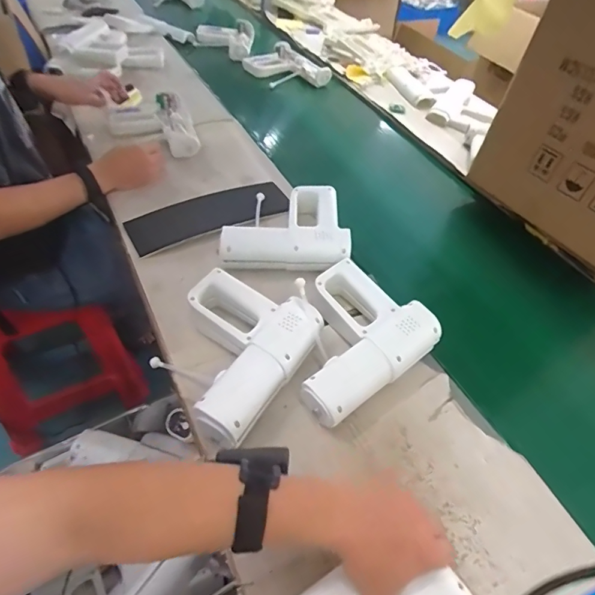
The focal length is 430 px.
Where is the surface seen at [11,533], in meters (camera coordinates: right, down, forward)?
(-0.202, 0.167, 0.305)

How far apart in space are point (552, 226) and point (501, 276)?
1.200 feet

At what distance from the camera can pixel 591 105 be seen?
2.236 feet

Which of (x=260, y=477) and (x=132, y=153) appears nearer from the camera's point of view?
(x=260, y=477)

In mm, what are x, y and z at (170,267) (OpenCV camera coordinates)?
(-208, -50, 706)

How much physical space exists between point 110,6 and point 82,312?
131.5cm

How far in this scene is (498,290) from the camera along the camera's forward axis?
1160 millimetres

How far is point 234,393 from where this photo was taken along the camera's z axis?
1.652 ft

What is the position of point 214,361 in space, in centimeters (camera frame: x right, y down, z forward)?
(-11.3, 8.7, 58.7)

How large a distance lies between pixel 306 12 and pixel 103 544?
1936mm

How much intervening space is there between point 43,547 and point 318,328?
37.3cm

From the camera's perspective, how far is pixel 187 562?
66.0 centimetres

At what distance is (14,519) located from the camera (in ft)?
1.004

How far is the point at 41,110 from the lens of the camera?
36.75 inches

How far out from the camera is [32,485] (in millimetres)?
312

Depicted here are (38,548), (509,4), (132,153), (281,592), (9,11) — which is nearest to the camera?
(38,548)

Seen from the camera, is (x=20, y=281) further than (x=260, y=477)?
Yes

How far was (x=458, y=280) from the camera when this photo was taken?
1.295 m

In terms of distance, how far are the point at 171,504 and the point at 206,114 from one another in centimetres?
129.2

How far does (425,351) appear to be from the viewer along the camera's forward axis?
23.09 inches

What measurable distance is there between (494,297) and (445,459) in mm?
772

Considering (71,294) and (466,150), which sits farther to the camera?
(466,150)

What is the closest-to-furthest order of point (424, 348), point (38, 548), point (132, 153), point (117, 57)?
point (38, 548) → point (424, 348) → point (132, 153) → point (117, 57)
